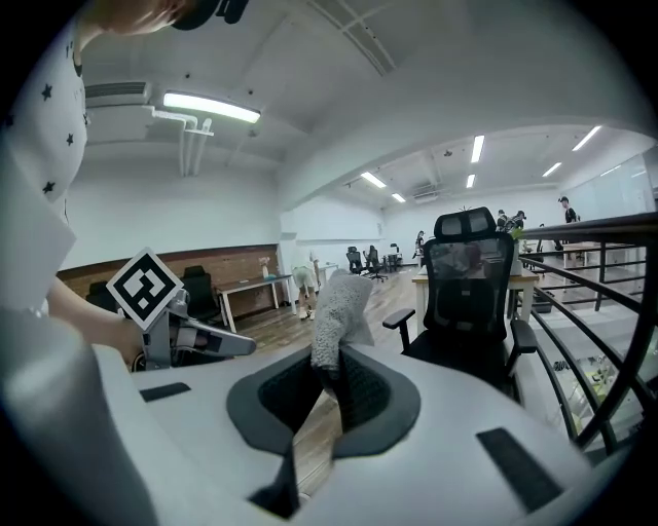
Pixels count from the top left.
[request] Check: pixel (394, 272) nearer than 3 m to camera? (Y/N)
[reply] N.
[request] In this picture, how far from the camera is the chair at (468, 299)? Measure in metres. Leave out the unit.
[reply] 0.661
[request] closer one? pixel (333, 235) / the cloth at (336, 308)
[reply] cloth at (336, 308)
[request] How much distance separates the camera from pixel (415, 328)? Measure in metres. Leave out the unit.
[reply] 1.633
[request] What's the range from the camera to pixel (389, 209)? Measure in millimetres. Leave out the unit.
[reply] 6356
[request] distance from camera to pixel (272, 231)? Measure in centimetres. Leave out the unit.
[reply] 319.3
